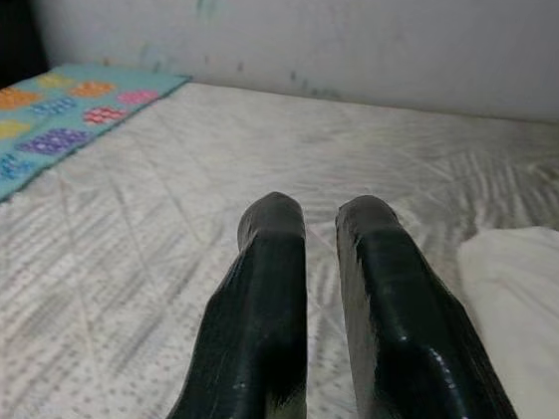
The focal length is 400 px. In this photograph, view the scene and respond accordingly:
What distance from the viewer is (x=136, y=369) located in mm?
509

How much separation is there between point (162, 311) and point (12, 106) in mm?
958

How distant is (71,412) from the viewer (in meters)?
0.466

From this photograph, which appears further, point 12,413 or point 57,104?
point 57,104

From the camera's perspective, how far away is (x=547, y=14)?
99.6cm

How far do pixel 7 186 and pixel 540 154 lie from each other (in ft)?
3.973

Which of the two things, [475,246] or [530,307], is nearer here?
[530,307]

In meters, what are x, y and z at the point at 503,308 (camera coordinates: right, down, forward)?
(0.264, 0.116, 0.477)

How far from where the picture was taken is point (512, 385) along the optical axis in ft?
1.322

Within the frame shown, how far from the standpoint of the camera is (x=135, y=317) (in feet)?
1.878

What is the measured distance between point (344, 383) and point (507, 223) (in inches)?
19.02

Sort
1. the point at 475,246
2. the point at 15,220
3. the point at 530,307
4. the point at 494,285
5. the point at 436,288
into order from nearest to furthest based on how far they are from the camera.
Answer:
the point at 436,288
the point at 530,307
the point at 494,285
the point at 475,246
the point at 15,220

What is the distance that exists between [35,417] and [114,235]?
0.316m

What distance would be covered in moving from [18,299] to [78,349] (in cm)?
14.9

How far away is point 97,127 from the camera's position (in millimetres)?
1081

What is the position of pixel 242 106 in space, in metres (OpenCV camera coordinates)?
(-0.110, -0.311, 1.223)

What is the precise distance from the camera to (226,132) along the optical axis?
42.01 inches

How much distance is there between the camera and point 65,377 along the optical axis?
19.69 inches

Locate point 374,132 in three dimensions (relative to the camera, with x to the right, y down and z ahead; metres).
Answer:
(0.254, -0.205, 1.077)

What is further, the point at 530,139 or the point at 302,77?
the point at 302,77

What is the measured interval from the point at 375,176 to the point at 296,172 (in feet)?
0.572

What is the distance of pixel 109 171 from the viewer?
0.901 m

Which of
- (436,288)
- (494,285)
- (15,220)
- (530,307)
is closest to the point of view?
(436,288)
